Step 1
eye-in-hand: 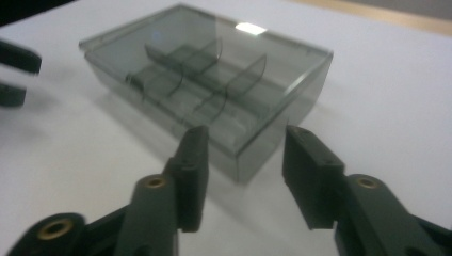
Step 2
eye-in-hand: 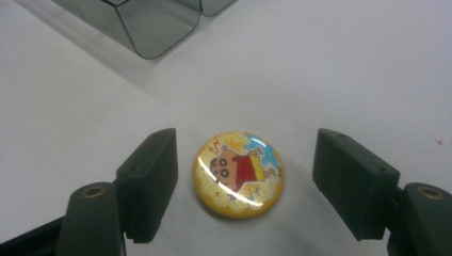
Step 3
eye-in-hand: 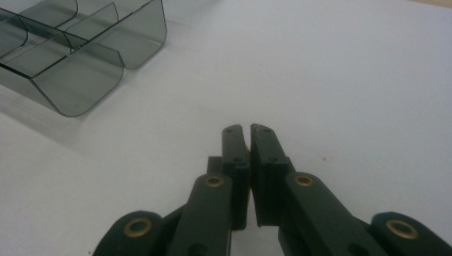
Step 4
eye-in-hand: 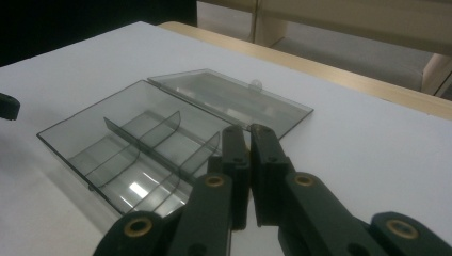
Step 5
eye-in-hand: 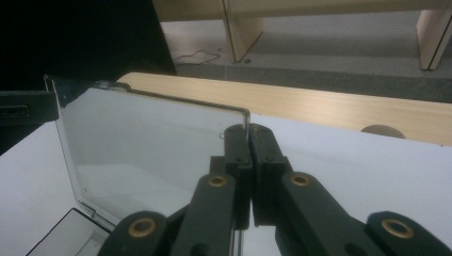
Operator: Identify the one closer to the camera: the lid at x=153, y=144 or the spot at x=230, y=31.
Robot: The lid at x=153, y=144
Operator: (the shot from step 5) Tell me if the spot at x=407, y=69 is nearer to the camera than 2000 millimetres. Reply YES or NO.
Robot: YES
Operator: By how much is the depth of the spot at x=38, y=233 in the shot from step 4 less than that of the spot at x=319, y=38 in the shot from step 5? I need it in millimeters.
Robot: 1641 millimetres
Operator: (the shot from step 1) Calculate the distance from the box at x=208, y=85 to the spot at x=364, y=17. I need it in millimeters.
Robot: 241 millimetres
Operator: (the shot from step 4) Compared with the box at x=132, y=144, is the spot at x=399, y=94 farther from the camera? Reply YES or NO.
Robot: YES
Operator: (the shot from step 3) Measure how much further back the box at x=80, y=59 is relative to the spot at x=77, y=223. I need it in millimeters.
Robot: 24 millimetres
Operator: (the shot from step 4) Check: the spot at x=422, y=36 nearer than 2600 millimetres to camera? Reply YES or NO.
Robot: YES
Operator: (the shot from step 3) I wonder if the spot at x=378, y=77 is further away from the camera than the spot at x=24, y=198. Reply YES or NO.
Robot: YES
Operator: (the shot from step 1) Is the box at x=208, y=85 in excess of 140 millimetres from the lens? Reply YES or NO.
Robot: YES
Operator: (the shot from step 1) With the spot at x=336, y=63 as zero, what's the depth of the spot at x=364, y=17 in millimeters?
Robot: 62 millimetres
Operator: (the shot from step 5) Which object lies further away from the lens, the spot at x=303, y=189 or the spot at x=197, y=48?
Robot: The spot at x=197, y=48
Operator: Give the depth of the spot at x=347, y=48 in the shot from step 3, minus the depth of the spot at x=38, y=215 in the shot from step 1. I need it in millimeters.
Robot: 77 millimetres
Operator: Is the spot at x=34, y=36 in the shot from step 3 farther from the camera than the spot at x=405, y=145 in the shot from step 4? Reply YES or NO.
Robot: NO
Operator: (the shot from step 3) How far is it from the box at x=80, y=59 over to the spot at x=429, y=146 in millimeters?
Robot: 248 millimetres
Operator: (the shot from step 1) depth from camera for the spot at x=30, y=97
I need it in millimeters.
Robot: 235 millimetres
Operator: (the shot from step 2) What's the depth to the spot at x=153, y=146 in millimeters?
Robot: 81 millimetres
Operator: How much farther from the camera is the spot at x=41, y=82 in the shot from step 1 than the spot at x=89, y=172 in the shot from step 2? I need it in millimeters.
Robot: 129 millimetres
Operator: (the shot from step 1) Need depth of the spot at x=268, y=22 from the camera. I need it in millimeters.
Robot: 312 millimetres
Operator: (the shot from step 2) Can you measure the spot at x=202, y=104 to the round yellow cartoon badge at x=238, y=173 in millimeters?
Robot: 53 millimetres
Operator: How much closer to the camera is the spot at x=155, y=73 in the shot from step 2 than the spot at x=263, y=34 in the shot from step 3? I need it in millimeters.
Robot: 85 millimetres
